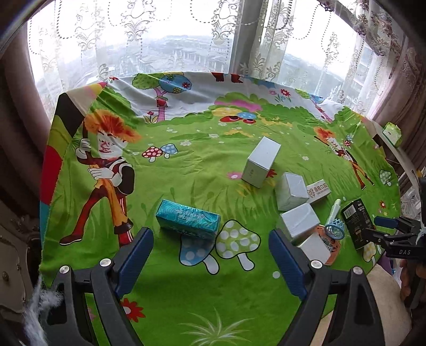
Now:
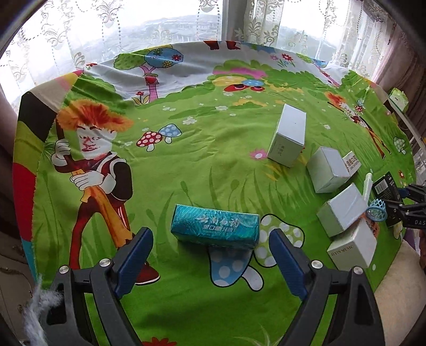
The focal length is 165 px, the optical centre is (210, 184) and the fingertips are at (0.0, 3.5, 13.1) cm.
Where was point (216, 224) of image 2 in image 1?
[188, 215]
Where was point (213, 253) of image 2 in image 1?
[184, 240]
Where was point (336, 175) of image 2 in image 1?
[293, 195]
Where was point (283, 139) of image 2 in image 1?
[252, 164]
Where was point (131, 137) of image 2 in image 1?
[138, 148]
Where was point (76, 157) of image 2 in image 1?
[94, 154]
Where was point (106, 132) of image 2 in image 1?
[120, 141]
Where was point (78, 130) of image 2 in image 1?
[99, 134]
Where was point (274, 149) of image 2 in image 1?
[246, 172]
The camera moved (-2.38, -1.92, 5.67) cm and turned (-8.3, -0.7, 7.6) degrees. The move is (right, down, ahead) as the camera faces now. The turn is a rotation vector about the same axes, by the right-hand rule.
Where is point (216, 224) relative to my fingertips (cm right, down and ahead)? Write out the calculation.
In image 1: (188, 215)
Lens distortion: small
With the camera's turn undone = (188, 215) rotated by (8.3, 0.7, -7.6) degrees = (193, 193)
Shift in y = 193 - 224 = -31 px
Pixels from centre = 193 - 184 = 9 px
Depth = (focal length × move down - pixels from centre × move ahead) / shift = (165 × (-1.92) - 9 × 5.67) / (-31) = (-316.8 - 51.03) / (-31) = -367.83 / (-31) = 11.9 cm
Right of the camera = (x - centre x) × depth / focal length = (216 - 210) × 11.9 / 165 = 0.4 cm
Down from the camera = (y - centre y) × depth / focal length = (224 - 184) × 11.9 / 165 = 2.9 cm
Offset = (right, down, depth) - fingertips = (0.4, 2.9, 11.9) - (0.0, 3.5, 13.1) = (0.4, -0.6, -1.2) cm
Is that point where the fingertips would close? yes
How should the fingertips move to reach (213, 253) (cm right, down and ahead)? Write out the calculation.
In image 1: (184, 240)
Lens distortion: small
With the camera's turn undone = (184, 240) rotated by (8.3, 0.7, -7.6) degrees = (193, 217)
Shift in y = 217 - 253 = -36 px
Pixels from centre = 217 - 184 = 33 px
Depth = (focal length × move down - pixels from centre × move ahead) / shift = (165 × (-1.92) - 33 × 5.67) / (-36) = (-316.8 - 187.11) / (-36) = -503.91 / (-36) = 14.0 cm
Right of the camera ≈ 0.3 cm
Down from the camera ≈ 6.3 cm
Offset = (right, down, depth) - fingertips = (0.3, 6.3, 14.0) - (0.0, 3.5, 13.1) = (0.3, 2.8, 0.9) cm
Is that point where the fingertips would close? no
